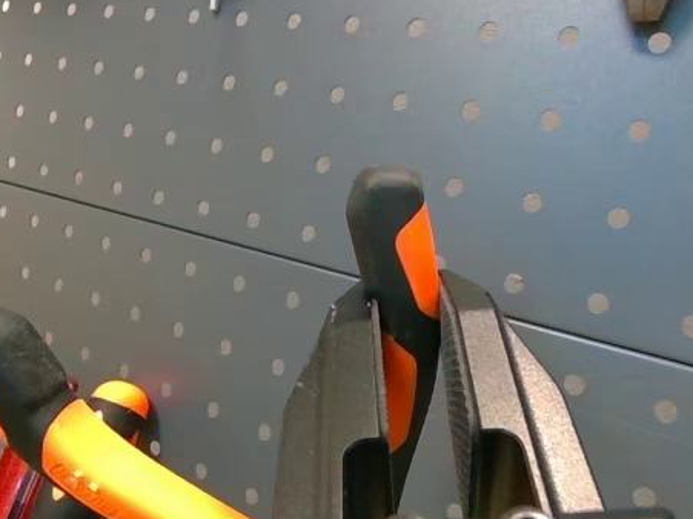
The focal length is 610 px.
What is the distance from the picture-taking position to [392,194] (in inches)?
3.93

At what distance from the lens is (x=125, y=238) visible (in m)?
0.264

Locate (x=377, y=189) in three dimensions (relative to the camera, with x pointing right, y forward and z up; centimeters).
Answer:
(0.5, 10.0, 1.2)

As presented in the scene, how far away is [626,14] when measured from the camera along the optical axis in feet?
0.582

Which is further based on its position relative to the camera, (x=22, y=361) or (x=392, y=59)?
(x=392, y=59)

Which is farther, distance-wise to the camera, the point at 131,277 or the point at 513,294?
the point at 131,277

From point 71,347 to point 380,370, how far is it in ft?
0.699

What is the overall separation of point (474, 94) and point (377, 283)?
0.372 ft

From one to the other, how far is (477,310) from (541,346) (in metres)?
0.085

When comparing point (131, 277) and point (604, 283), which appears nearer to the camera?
point (604, 283)

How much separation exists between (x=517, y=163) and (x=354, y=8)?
86 mm

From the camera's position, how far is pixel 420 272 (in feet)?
0.355

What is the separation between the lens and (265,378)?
21.9 cm

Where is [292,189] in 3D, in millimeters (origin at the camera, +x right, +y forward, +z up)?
(-20, 228, 26)

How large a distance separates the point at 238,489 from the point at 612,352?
136mm

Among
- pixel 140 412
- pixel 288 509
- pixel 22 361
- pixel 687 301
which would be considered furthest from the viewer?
pixel 140 412

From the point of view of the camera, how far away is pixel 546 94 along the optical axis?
18.7 cm

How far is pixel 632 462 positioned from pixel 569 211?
7.4cm

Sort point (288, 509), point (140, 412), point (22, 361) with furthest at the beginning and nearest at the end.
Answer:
point (140, 412) > point (22, 361) > point (288, 509)

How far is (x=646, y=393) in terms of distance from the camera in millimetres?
165

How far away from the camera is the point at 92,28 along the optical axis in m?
0.286

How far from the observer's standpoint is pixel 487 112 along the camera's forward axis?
0.195 meters

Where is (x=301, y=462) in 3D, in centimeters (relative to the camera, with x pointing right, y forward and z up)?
(-0.6, 8.1, -2.7)
